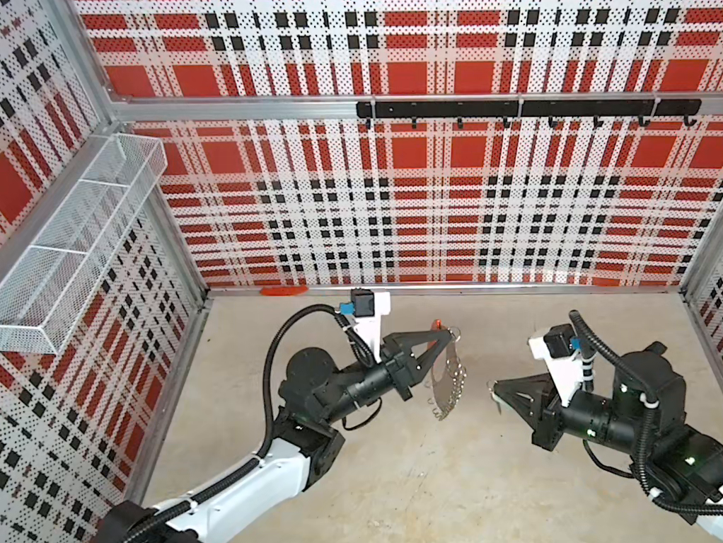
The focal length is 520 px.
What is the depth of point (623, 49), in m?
0.869
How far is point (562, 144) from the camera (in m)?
1.011
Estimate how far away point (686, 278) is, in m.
1.254
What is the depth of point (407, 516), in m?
0.890
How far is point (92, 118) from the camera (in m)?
0.908
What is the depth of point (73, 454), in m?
0.839
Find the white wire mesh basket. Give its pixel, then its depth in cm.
(65, 264), 75.8 cm
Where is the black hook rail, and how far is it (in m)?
(412, 110), 0.909 m
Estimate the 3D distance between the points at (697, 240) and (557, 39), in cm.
58.6
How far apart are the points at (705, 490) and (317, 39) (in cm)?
85.6
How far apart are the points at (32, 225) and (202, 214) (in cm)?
40.7
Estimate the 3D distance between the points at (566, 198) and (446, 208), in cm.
26.0
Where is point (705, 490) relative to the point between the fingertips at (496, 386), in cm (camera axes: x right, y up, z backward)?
17.6, -8.5, 19.4
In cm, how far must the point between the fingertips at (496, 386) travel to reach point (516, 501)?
30.9
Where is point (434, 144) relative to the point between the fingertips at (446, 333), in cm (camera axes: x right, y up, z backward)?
-1.2, 37.2, -30.0
